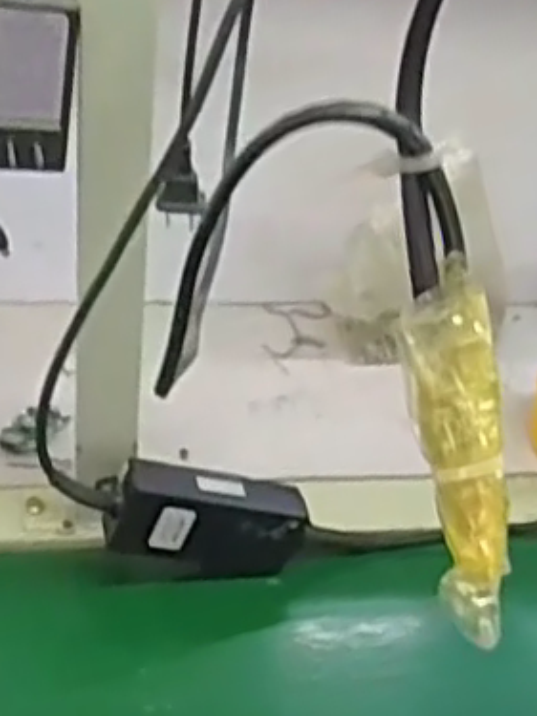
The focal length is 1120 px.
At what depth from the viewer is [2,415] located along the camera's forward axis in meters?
0.766

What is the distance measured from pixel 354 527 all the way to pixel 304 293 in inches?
9.14

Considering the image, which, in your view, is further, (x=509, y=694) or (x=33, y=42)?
(x=509, y=694)

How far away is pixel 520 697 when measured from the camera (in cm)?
91.5

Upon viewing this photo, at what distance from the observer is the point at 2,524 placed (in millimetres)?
698

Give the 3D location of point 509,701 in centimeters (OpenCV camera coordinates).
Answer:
(19.5, 27.9, 92.0)

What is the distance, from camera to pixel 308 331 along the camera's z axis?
0.928 meters

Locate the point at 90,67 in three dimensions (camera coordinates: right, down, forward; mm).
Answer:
(-87, -142, 546)

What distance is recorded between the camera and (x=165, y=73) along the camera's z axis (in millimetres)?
558

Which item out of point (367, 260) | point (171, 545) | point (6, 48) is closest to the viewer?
point (6, 48)

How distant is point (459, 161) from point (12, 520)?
420 millimetres

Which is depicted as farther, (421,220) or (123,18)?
(123,18)

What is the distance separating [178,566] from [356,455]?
0.621 feet

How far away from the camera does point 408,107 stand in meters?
0.214

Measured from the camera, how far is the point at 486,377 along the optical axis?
22.4cm

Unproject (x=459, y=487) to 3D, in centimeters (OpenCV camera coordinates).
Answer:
(3.8, 2.6, 22.5)

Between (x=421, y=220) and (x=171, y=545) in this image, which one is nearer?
(x=421, y=220)

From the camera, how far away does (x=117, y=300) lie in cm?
63.0

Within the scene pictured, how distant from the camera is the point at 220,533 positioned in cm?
65.5

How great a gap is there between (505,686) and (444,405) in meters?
0.761

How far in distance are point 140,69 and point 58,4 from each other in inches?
1.95

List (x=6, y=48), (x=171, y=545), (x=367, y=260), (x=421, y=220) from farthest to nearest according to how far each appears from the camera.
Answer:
(x=367, y=260) → (x=171, y=545) → (x=6, y=48) → (x=421, y=220)
